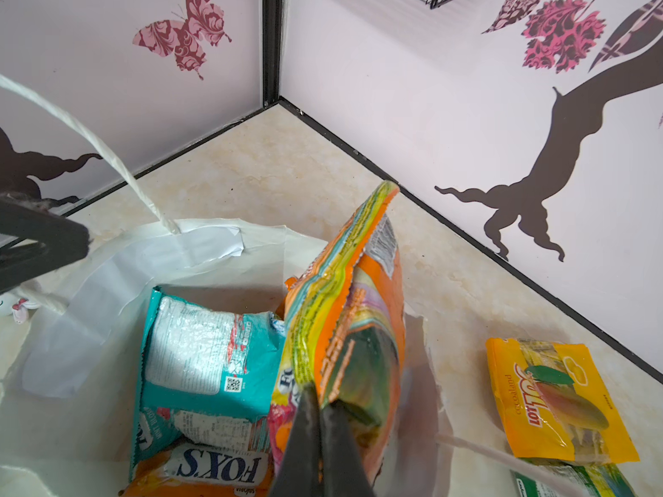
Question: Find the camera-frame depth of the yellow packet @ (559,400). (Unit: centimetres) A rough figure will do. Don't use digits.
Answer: Thirty-nine centimetres

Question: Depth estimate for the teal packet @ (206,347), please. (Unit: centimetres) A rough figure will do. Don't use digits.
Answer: Twenty-one centimetres

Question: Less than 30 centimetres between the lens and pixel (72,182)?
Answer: Nope

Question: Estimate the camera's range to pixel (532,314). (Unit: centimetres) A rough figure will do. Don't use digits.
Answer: Fifty-two centimetres

